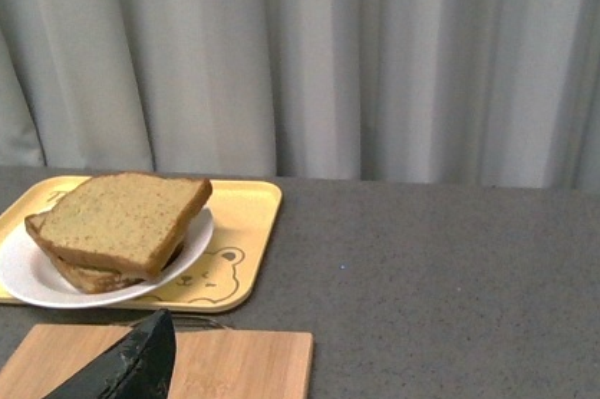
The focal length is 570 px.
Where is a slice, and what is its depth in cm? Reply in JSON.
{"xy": [122, 221], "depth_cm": 51.6}
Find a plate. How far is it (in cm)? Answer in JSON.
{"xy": [26, 271], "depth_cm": 52.1}
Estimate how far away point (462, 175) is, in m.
0.74
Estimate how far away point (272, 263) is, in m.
0.58
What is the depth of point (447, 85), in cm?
66.7
